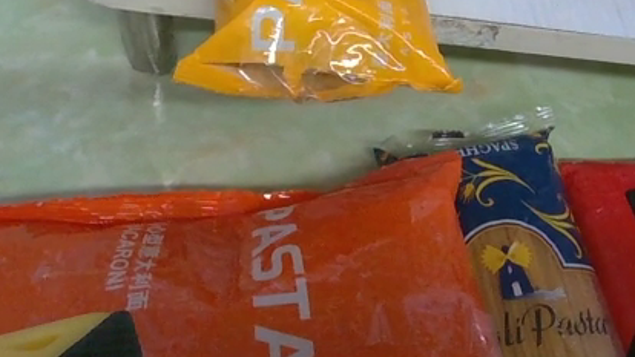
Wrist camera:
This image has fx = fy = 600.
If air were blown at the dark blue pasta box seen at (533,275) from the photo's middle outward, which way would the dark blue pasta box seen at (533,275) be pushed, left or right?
right

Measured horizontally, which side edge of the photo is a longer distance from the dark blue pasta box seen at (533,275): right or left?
left

